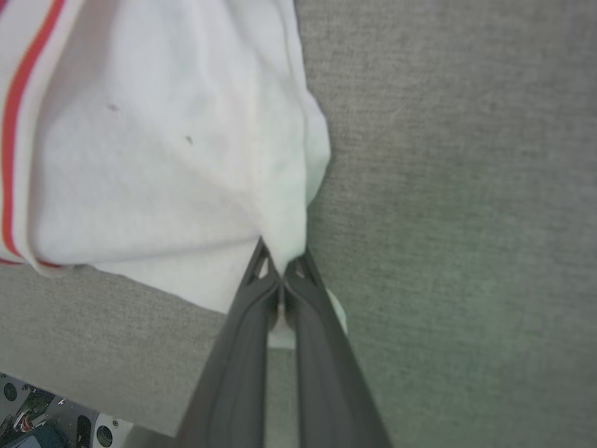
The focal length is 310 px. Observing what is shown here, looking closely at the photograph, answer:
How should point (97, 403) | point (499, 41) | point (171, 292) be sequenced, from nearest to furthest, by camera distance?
point (499, 41), point (171, 292), point (97, 403)

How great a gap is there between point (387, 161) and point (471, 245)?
35 mm

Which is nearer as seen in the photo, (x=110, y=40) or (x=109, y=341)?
(x=110, y=40)

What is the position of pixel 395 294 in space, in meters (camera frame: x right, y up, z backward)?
(0.030, -0.022, -0.097)

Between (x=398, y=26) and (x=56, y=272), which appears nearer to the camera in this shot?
(x=398, y=26)

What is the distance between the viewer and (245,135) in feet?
0.28

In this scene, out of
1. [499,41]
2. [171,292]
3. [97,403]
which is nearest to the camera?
[499,41]

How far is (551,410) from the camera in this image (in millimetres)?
96

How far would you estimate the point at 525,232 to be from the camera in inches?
3.50

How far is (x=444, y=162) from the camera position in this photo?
0.09 meters

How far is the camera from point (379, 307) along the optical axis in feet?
0.32

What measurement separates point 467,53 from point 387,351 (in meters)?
0.09

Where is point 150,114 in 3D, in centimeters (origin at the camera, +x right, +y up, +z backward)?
(-4.8, 3.6, -9.4)

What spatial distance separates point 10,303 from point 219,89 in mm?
140

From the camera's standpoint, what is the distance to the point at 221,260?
10.4cm

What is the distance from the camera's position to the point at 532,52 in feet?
0.27

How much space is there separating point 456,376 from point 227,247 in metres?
0.09

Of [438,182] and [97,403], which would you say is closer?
[438,182]

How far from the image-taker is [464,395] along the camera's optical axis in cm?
9.9

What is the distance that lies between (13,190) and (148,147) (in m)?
0.06

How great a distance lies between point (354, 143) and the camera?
0.303 ft

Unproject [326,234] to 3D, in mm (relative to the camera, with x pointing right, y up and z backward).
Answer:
(9, -3, -97)

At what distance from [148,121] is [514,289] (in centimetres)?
12.4
